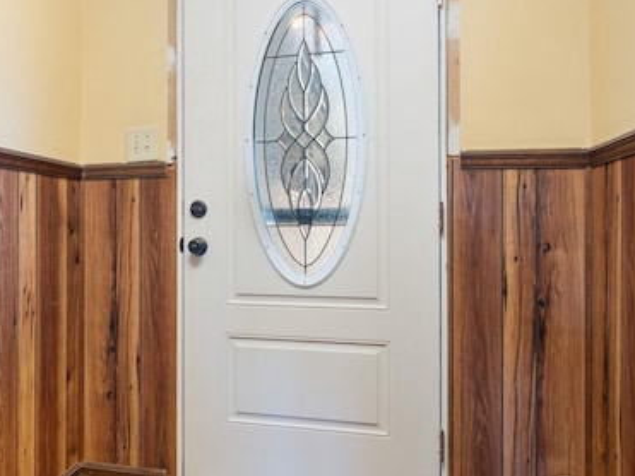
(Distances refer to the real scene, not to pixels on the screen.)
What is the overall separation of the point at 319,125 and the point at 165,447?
1.19m

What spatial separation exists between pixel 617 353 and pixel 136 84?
5.38 feet

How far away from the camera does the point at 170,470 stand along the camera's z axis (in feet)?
6.12

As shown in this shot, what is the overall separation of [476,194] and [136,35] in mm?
1236

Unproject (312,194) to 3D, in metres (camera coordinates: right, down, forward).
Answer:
(-0.02, -0.14, 1.84)

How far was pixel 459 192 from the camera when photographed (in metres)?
1.79

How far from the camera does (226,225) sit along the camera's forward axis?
73.3 inches

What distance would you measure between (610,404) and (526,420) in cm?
23

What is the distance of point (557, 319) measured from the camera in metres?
1.78

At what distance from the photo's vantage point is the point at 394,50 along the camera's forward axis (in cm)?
181

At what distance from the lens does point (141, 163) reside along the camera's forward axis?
1.88 m

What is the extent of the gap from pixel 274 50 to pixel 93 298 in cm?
105

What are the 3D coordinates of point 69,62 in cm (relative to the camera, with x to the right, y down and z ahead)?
(-85, -60, 184)

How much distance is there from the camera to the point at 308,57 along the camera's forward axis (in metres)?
1.84

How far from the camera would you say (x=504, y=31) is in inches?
70.3

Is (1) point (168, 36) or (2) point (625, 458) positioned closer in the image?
(2) point (625, 458)

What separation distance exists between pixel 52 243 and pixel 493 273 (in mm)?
1382

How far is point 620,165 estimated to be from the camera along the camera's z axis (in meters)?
1.58

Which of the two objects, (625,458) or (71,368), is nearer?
(625,458)

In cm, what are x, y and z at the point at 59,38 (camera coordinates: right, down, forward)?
(-86, -67, 178)
